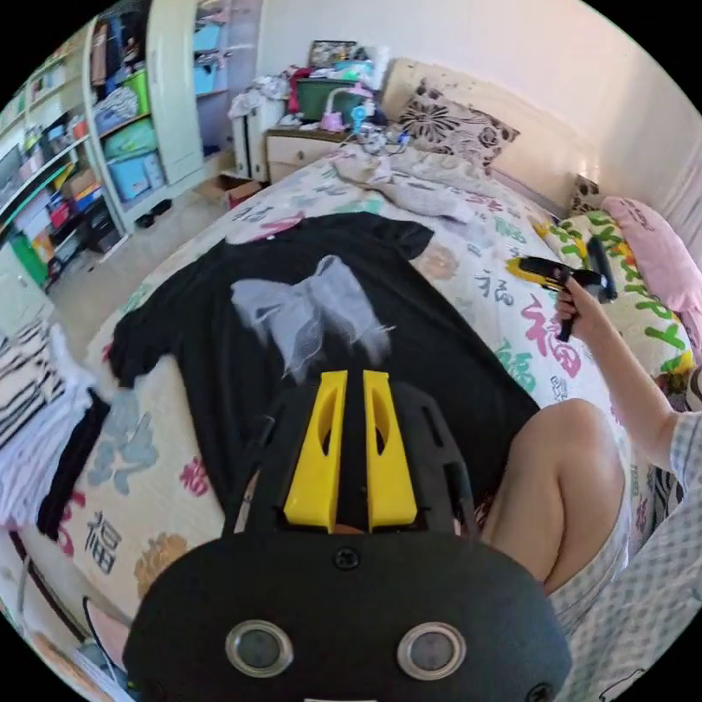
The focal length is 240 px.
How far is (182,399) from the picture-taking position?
294 millimetres

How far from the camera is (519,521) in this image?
0.609 feet

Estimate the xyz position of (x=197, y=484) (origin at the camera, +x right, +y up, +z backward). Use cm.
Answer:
(-19.5, -16.5, -24.2)

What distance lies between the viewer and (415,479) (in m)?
0.067

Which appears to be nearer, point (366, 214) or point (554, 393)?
point (554, 393)

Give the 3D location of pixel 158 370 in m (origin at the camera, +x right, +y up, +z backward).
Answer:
(-0.303, -0.026, -0.312)

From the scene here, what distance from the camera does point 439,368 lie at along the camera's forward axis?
1.180ft

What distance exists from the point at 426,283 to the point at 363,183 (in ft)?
1.588

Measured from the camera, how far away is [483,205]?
30.56 inches

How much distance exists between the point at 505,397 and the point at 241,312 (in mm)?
453

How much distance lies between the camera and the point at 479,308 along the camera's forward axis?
1.474ft

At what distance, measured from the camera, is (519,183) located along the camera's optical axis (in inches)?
42.43

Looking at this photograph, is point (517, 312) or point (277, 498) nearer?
point (277, 498)

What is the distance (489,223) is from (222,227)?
2.697ft

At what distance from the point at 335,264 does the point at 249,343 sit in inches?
8.91

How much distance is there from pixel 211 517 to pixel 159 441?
128 mm

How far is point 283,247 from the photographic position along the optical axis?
0.472 m

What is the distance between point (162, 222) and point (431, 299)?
1.884 meters

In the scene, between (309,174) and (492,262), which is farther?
(309,174)

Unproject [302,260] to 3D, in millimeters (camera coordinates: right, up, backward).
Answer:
(-95, 176, -454)

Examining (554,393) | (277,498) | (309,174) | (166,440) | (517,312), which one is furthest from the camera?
(309,174)

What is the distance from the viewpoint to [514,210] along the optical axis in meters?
0.829

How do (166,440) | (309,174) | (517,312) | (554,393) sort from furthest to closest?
(309,174)
(517,312)
(554,393)
(166,440)
